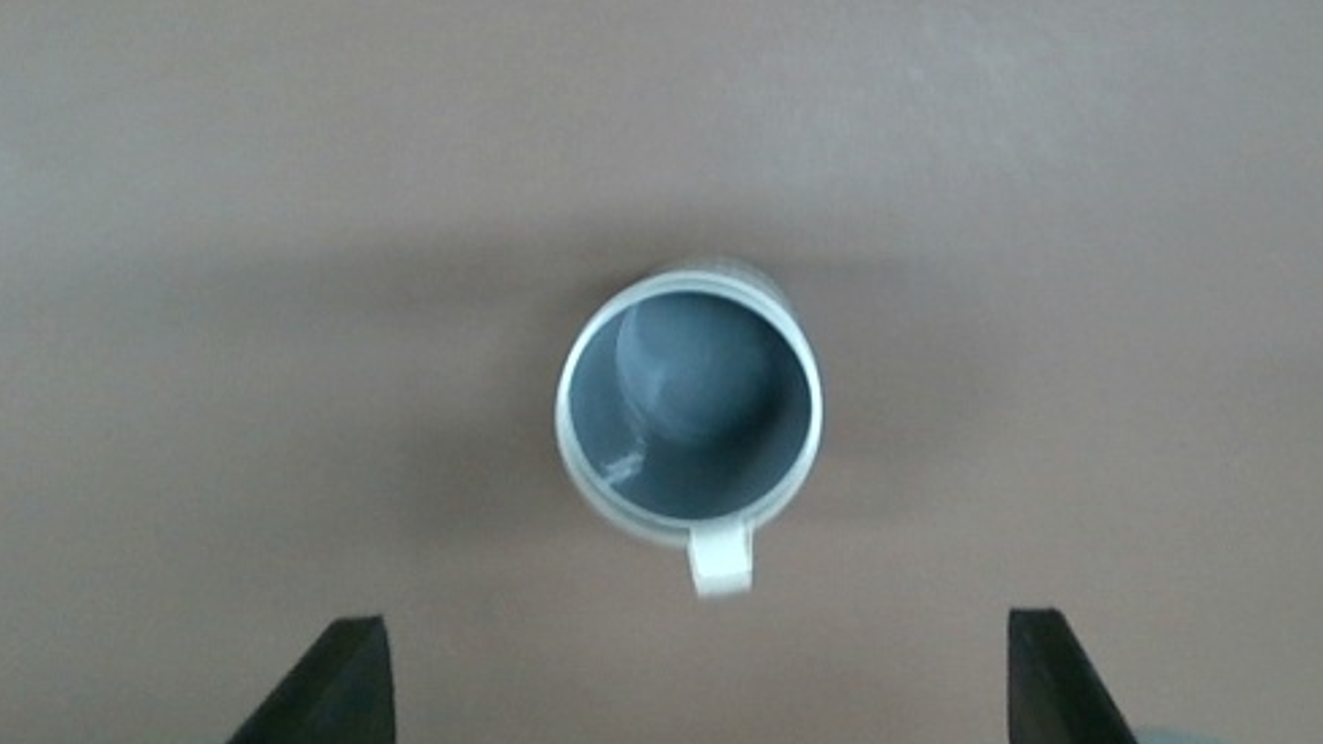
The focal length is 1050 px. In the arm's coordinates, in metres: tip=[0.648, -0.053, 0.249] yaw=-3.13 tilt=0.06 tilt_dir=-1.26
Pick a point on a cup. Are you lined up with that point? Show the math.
Cup: at (688, 409)
Where the gripper would land: (748, 368)
Gap right in the image ~ -0.023 m
Gap up in the image ~ -0.016 m
Image right, in the arm's axes = (cos(yaw), sin(yaw)) = (cos(-3.13), sin(-3.13)) = (-1.000, -0.012)
Image up, in the arm's axes = (-sin(yaw), cos(yaw)) = (0.012, -1.000)
Move = gap right * image right + gap up * image up = -0.023 * (-1.000, -0.012) + (-0.016) * (0.012, -1.000) = (0.023, 0.016) m
Target = tip + move = (0.648, -0.053) + (0.023, 0.016) = (0.671, -0.037) m
Length of the move = sqrt(0.023**2 + 0.016**2) = 0.028 m
Lined up (within 0.02 m)? 0.028 >= 0.02, so no
